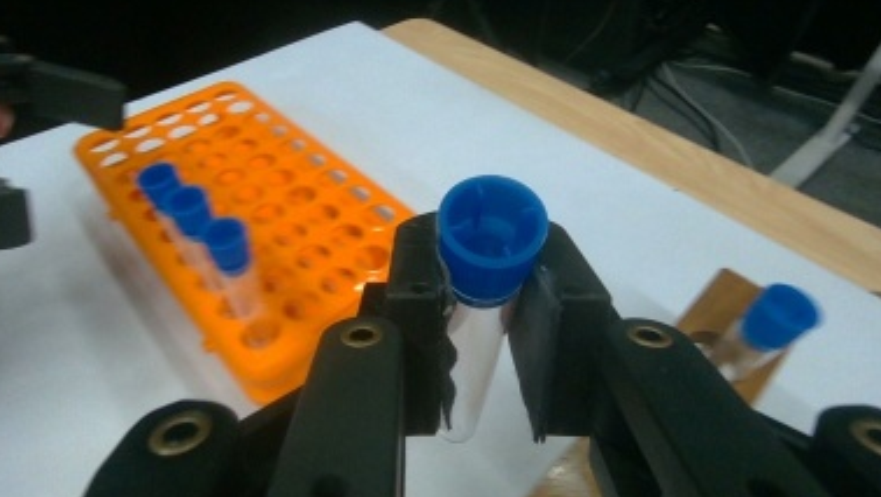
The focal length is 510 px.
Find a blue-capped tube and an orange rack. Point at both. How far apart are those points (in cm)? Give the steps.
Blue-capped tube: pixel (781, 316), depth: about 14.8 cm
Orange rack: pixel (322, 215), depth: about 29.6 cm
Difference in the image plane: about 16.8 cm
Depth difference = 29.6 - 14.8 = 14.8 cm
Total distance = sqrt(difference in the image plane^2 + depth difference^2) = sqrt(16.8^2 + 14.8^2) = 22.4 cm
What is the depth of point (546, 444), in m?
0.245
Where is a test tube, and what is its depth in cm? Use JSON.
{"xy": [224, 234], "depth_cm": 18.5}
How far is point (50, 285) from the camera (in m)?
0.313
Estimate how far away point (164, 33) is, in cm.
96.9
